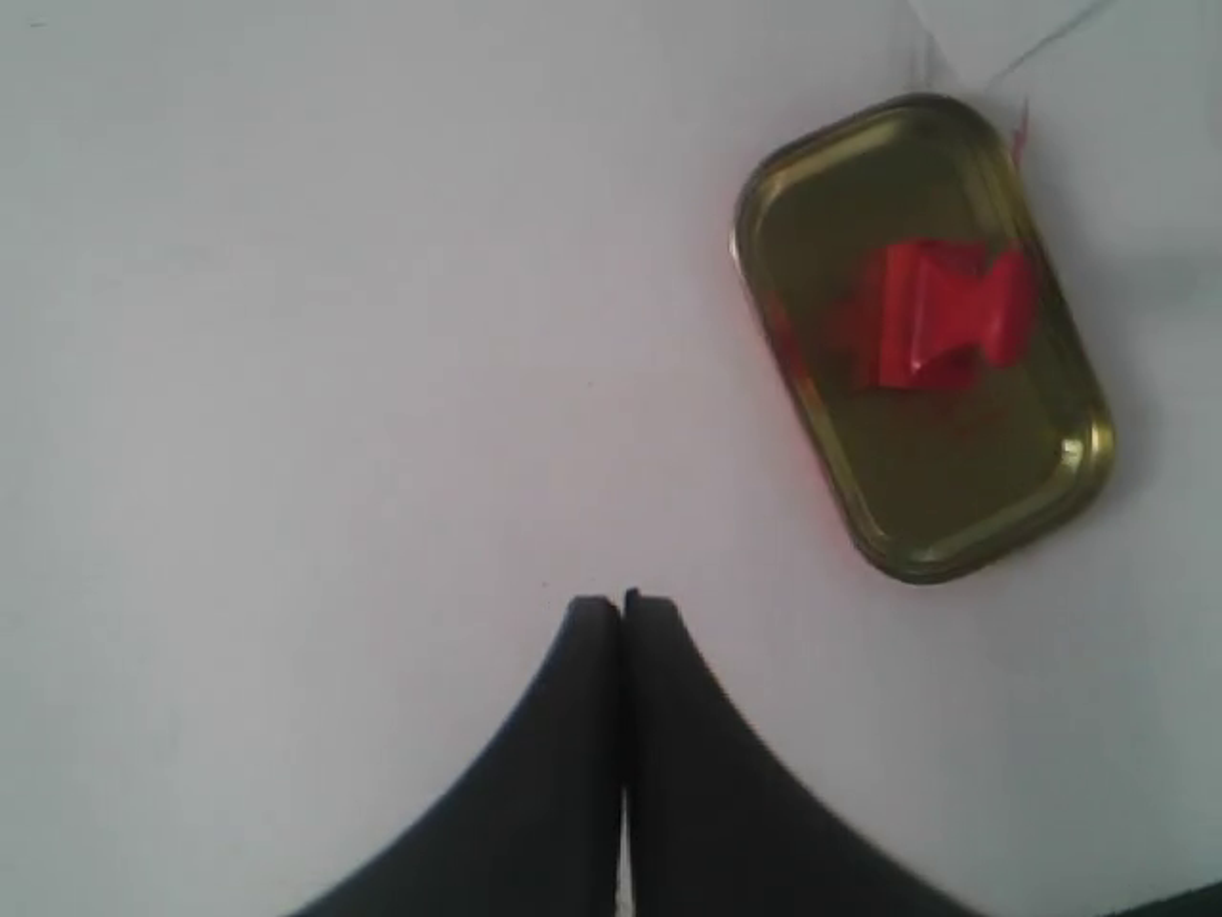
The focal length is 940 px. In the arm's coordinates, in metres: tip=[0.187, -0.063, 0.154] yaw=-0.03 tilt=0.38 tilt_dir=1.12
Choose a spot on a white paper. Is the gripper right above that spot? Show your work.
White paper: pixel (986, 37)
Where the gripper would land: (531, 522)
Offset right in the image ≈ 0.132 m
Offset up in the image ≈ 0.139 m
Image right, in the arm's axes = (cos(yaw), sin(yaw)) = (cos(-0.03), sin(-0.03)) = (1.000, -0.030)
Image up, in the arm's axes = (-sin(yaw), cos(yaw)) = (0.030, 1.000)
Move = offset right × image right + offset up × image up = 0.132 × (1.000, -0.030) + 0.139 × (0.030, 1.000) = (0.136, 0.135) m
Target = tip + move = (0.187, -0.063) + (0.136, 0.135) = (0.323, 0.072) m
Length of the move = √(0.136² + 0.135²) = 0.192 m
Lined up (within 0.02 m)? 0.192 ≥ 0.02, so no
